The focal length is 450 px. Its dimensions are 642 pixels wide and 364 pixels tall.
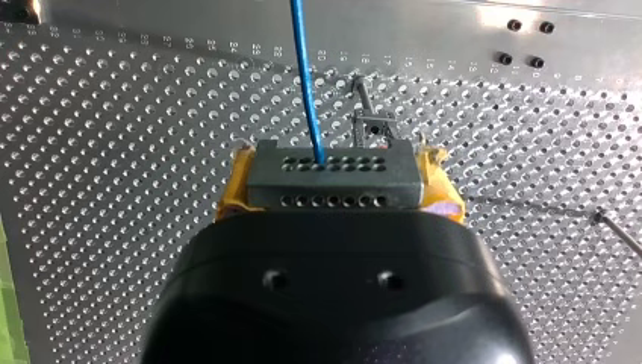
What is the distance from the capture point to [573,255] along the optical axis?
0.518m

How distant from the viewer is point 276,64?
41.9 cm

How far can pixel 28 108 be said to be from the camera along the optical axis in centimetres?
43.8

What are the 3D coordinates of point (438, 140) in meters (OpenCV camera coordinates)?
(0.118, -0.047, 0.454)

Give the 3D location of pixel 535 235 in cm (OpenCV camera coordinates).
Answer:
(24.0, 5.4, 50.7)

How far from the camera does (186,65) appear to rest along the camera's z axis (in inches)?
16.53

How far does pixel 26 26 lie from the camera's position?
403 mm

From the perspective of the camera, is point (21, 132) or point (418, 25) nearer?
point (418, 25)

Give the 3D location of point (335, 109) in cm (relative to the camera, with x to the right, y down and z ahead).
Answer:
(1.5, -7.5, 43.9)

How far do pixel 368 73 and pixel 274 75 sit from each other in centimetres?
8.8

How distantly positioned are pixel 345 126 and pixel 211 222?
183 millimetres

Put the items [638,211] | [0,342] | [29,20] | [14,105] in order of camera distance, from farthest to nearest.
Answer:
1. [0,342]
2. [638,211]
3. [14,105]
4. [29,20]

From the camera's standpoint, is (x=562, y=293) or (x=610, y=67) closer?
(x=610, y=67)

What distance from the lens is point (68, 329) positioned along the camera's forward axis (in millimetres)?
571

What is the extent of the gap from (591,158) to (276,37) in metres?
0.337

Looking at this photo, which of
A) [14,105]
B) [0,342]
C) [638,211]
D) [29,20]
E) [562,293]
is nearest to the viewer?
[29,20]

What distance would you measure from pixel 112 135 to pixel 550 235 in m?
0.477

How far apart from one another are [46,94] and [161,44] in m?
0.126

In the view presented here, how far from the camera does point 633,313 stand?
1.833ft

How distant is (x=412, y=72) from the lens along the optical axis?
0.422m

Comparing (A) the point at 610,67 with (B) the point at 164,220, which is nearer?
(A) the point at 610,67

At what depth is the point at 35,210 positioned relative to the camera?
491 millimetres

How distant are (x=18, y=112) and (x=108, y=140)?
0.086m
